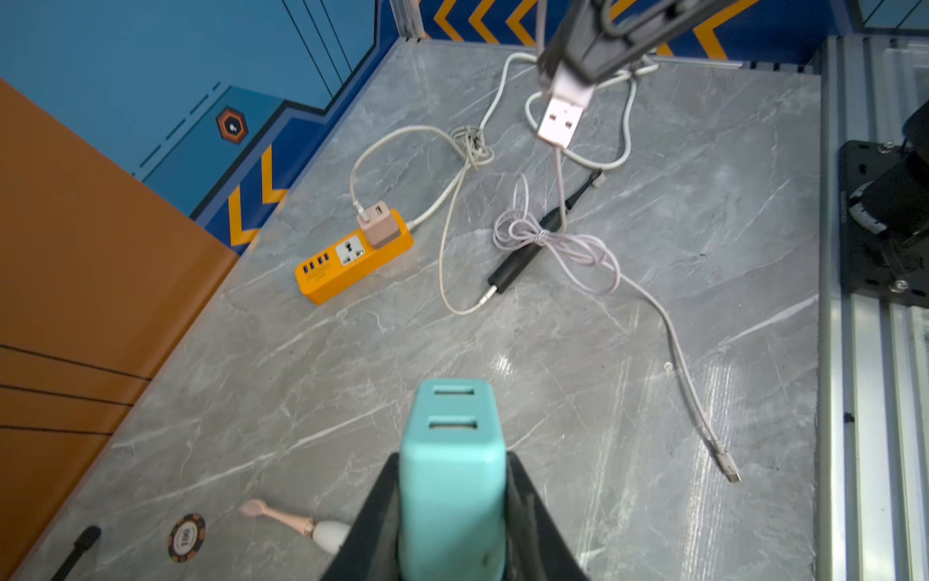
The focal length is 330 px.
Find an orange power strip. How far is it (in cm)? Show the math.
Pixel: (350, 259)
Edges: (342, 240), (365, 276)
Span in the image = √((365 − 342)² + (276 − 240)²) = 43 px
Physical span ≈ 5.5 cm
Depth = focal length × physical span ÷ span in the image = 330 × 5.5 ÷ 43 = 42.2 cm
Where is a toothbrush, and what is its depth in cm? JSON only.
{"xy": [327, 531], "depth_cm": 30.8}
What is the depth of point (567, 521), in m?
0.298
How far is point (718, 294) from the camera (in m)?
0.359
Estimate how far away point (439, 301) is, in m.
0.415
